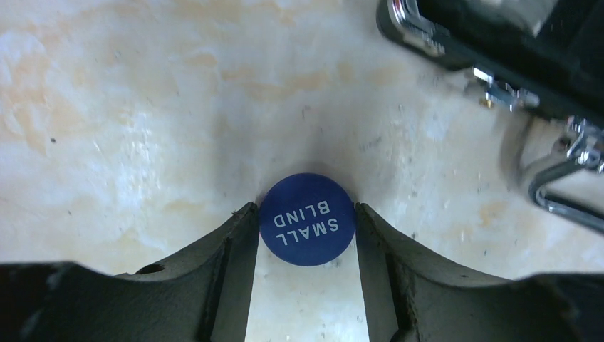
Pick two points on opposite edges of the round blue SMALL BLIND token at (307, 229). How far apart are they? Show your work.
True size ≈ 4.6 cm
Endpoints: (307, 173), (307, 266)
Size in pixels = 266 - 173 = 93 px
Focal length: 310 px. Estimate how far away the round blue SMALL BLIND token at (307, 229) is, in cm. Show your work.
Distance = focal length × true size / size in pixels = 310 × 4.6 / 93 = 15.3 cm
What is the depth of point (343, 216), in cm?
14.8
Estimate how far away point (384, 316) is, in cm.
9.1
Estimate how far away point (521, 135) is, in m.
0.15
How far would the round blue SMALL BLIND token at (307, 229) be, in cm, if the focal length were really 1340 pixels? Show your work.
Distance = focal length × true size / size in pixels = 1340 × 4.6 / 93 = 66.3 cm
